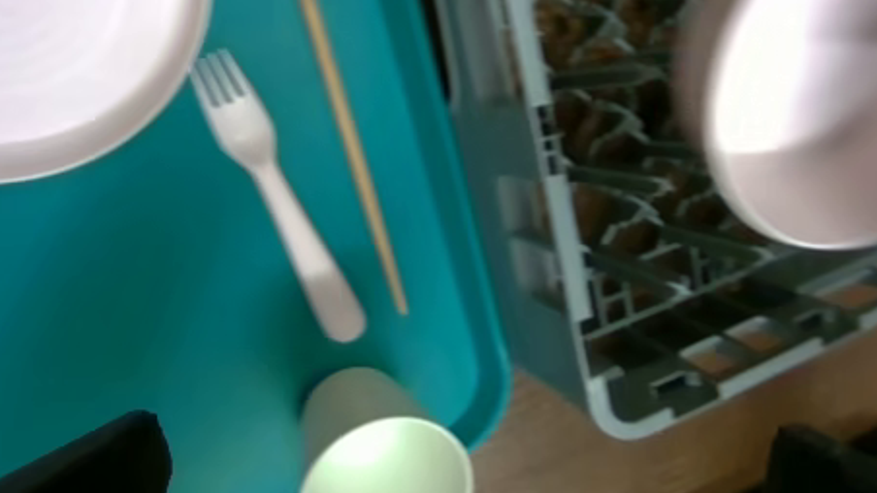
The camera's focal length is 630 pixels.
Distance from the claw tips to the grey rack @ column 604, row 241 is estimated at 29 cm.
Horizontally, the white fork @ column 241, row 123 is offset from the gripper to the left.
The lateral shift required before the jaws line up with the teal tray @ column 76, row 297 is 18 cm left.
Only counting the approach direction, the teal tray @ column 76, row 297 is forward of the fingertip plane by 18 cm.
